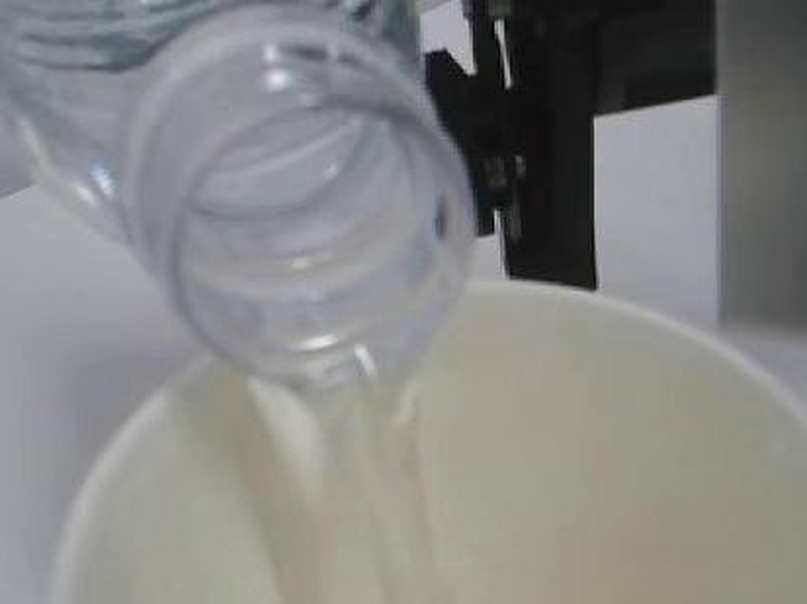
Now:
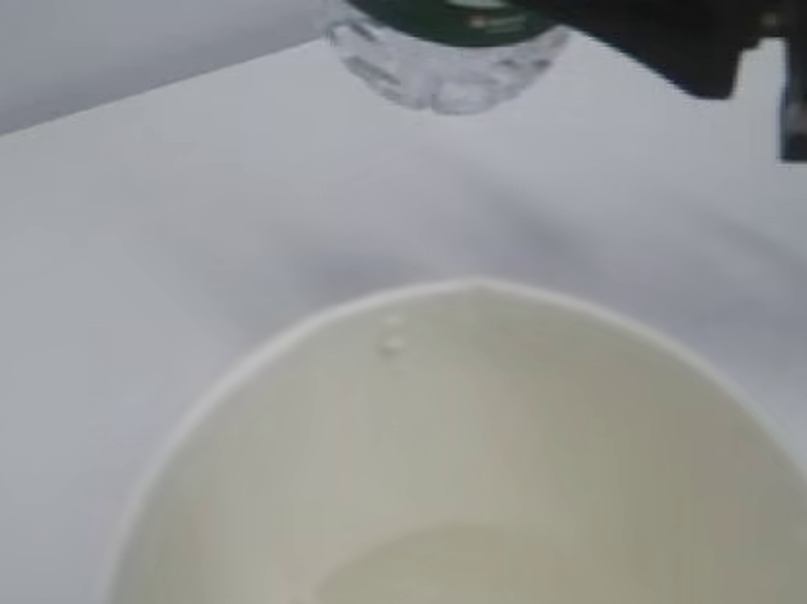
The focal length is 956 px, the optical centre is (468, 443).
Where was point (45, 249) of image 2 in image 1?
out of view
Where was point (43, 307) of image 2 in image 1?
out of view
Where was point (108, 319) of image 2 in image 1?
out of view
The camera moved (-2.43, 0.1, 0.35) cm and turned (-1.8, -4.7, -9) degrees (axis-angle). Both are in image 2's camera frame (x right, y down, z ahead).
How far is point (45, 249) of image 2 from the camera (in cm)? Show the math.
In image 1: out of view, so can't triangulate
Depth ≈ 29.8 cm
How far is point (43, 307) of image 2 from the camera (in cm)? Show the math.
In image 1: out of view, so can't triangulate
Depth ≈ 27.8 cm
